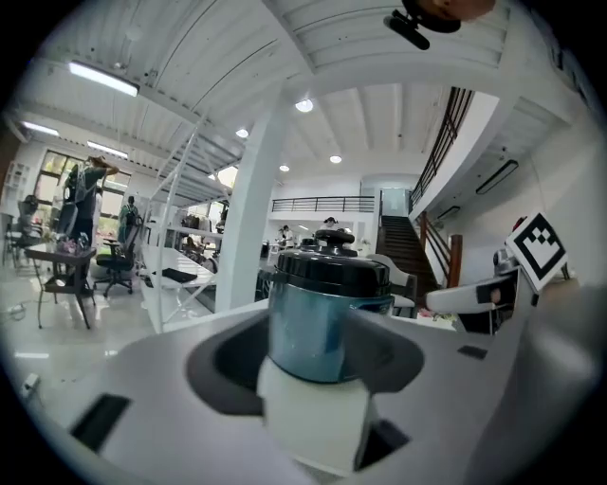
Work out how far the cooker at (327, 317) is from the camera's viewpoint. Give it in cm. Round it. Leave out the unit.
19
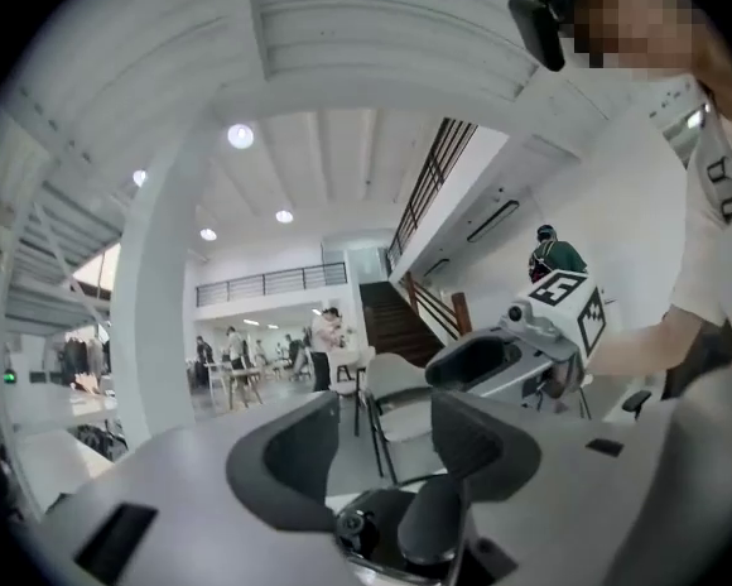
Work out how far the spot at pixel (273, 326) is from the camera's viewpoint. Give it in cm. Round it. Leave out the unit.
628
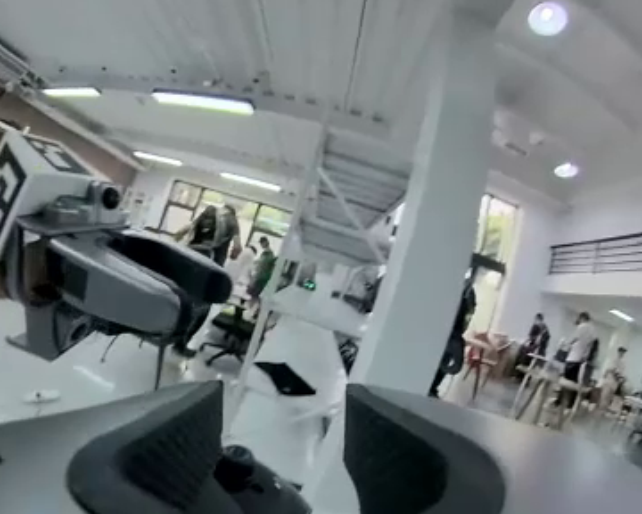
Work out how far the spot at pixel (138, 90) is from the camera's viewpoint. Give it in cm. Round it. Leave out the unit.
263
